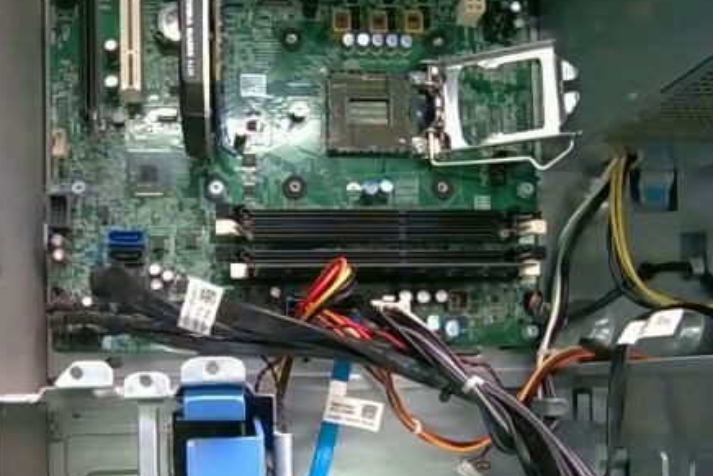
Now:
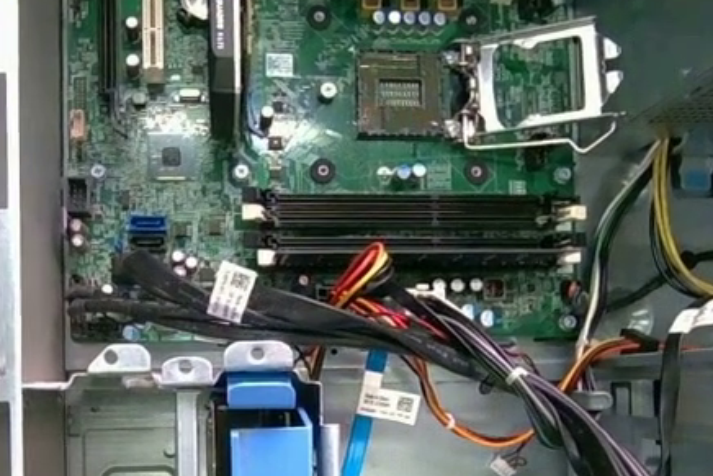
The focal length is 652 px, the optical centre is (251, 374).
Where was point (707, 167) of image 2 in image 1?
[665, 182]
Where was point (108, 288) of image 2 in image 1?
[88, 300]
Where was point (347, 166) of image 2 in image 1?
[318, 182]
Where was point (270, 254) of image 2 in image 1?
[242, 267]
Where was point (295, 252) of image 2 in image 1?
[266, 266]
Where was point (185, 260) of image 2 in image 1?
[162, 274]
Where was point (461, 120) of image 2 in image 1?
[428, 137]
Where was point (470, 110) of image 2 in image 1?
[435, 128]
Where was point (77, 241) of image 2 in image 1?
[58, 255]
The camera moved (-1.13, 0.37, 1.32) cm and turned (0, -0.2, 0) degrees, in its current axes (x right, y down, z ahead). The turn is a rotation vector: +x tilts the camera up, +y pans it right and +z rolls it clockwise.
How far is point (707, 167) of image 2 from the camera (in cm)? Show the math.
In image 1: (665, 182)
Lens distortion: small
With the camera's turn undone = (665, 182) rotated by (0, 0.2, 0) degrees = (668, 182)
Parallax in x = 668 − 707 = -39 px
Pixels from centre = 668 − 251 = 417 px
Depth = (focal length × move right − pixels from centre × move ahead) ÷ parallax = (652 × (-1.13) − 417 × 1.32) ÷ (-39) = (-736.76 − 550.44) ÷ (-39) = -1287.2 ÷ (-39) = 33.0 cm
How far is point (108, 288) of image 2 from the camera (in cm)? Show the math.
In image 1: (88, 300)
Lens distortion: small
With the camera's turn undone = (88, 300) rotated by (0, 0.2, 0) degrees = (90, 300)
Parallax in x = 90 − 108 = -18 px
Pixels from centre = 90 − 251 = -161 px
Depth = (focal length × move right − pixels from centre × move ahead) ÷ parallax = (652 × (-1.13) − (-161) × 1.32) ÷ (-18) = (-736.76 − (-212.52)) ÷ (-18) = -524.24 ÷ (-18) = 29.1 cm
